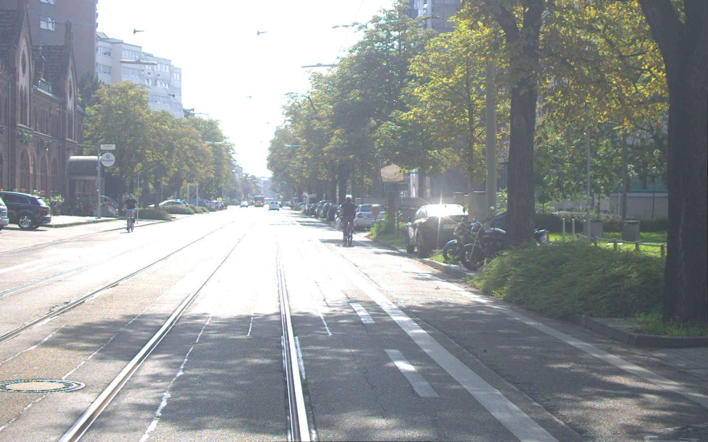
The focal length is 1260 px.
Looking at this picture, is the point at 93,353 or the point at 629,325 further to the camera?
the point at 629,325

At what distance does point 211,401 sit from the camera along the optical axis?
972cm

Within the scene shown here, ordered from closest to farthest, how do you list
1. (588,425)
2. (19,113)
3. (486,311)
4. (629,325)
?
(588,425) < (629,325) < (486,311) < (19,113)

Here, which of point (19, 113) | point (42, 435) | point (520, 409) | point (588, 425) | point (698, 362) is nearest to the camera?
point (42, 435)

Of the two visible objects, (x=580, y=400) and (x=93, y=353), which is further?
(x=93, y=353)

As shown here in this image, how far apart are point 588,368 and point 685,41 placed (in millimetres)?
4942

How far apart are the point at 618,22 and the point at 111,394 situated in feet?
57.0

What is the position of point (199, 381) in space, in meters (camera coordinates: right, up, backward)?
(-1.31, -1.41, -10.88)

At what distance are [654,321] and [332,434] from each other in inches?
335

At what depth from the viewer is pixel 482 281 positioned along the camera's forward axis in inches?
1001

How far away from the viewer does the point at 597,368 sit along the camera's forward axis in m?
12.3

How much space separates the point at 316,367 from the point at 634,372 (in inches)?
120

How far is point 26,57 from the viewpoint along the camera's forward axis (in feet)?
234

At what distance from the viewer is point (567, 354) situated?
13385 mm

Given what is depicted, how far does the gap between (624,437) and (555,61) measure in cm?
1598

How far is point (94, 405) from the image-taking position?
9.50 m

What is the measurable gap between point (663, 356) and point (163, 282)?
11.8m

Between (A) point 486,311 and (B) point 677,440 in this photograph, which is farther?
(A) point 486,311

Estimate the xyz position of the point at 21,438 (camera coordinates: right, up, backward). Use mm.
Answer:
(-2107, -1408, -8054)

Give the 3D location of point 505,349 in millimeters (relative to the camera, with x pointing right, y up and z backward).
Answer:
(1659, -1424, -13631)

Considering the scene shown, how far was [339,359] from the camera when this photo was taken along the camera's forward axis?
1241cm

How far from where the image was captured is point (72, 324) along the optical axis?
15285 millimetres

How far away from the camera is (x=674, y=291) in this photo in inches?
671
